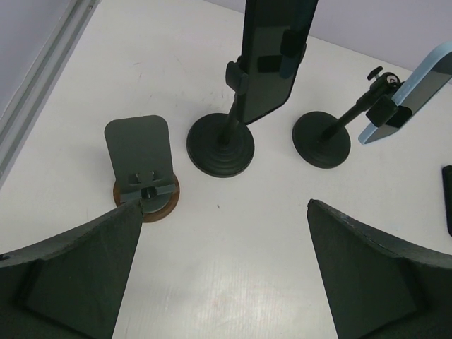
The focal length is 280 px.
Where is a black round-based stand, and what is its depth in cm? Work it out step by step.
Pixel: (219, 159)
Opposite edges: (190, 128), (249, 163)
Apparent size = sqrt((249 - 190)**2 + (163 - 128)**2) = 69 px
Real size ~ 11.1 cm
Distance = focal length * real size / apparent size = 280 * 11.1 / 69 = 45.0 cm
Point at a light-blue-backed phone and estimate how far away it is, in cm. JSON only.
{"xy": [432, 74], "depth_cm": 28.0}
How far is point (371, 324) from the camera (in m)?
0.086
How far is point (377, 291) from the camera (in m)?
0.082
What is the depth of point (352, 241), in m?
0.099
